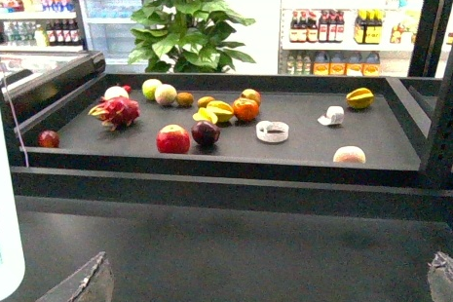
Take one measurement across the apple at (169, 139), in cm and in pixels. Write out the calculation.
Actual size ≈ 9.2 cm
Endpoints: (156, 139), (189, 139)
Size in the image = 189 − 156 = 33 px
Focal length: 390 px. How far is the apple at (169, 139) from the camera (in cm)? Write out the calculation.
Distance from the camera = focal length × actual size ÷ size in the image = 390 × 9.2 ÷ 33 = 108.7 cm
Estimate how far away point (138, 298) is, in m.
0.660
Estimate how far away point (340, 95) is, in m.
1.447
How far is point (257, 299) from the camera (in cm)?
65.2
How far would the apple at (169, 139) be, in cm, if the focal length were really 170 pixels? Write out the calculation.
Distance from the camera = focal length × actual size ÷ size in the image = 170 × 9.2 ÷ 33 = 47.4 cm
